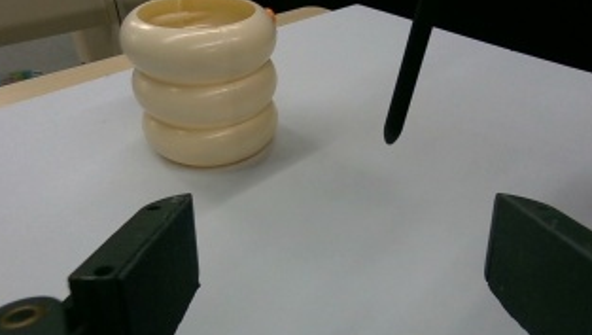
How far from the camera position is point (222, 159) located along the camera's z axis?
0.294 meters

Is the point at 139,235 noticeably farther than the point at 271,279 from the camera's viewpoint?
No

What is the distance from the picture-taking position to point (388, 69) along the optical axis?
1.507ft

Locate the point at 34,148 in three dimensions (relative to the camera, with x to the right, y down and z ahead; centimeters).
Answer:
(-20.1, -1.4, 32.1)

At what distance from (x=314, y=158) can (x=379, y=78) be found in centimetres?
16.6

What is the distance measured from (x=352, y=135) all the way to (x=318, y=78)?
11.3cm

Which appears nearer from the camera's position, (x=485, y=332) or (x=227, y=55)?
(x=485, y=332)

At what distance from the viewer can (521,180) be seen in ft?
0.982

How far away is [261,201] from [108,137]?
0.149 m

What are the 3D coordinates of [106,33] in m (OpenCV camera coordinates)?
(-0.727, -0.516, 1.622)

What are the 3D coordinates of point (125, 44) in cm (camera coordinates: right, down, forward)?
(-10.6, -7.6, 26.2)

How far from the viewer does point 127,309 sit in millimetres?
67

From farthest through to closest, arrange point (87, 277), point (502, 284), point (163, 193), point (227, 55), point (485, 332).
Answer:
point (163, 193) > point (227, 55) > point (485, 332) > point (502, 284) > point (87, 277)

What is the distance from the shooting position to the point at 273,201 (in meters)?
0.274

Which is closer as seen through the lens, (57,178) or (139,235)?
(139,235)

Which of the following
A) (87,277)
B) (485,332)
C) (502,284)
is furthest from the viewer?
(485,332)

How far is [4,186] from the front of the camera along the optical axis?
11.17 inches

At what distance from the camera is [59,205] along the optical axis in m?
0.269

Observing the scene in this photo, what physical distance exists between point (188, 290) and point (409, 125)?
301 millimetres

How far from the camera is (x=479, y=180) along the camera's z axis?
0.298 metres

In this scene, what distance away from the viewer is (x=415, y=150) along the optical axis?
1.080 ft

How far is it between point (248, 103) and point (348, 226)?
106 millimetres

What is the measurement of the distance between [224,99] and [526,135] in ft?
0.857
